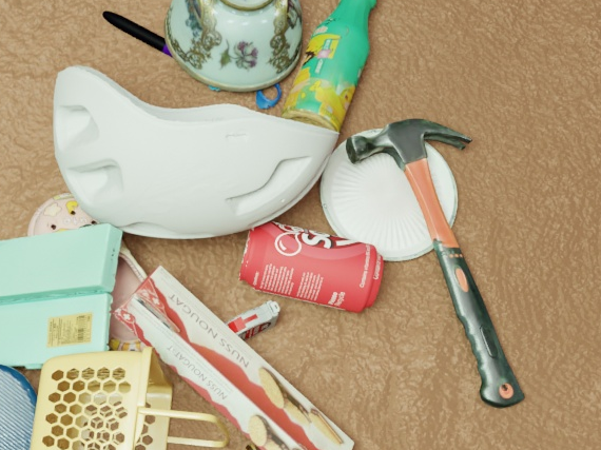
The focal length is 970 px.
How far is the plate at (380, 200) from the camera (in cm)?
108.4
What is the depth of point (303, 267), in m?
0.986
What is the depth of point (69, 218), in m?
0.955
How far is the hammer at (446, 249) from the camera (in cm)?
105.3
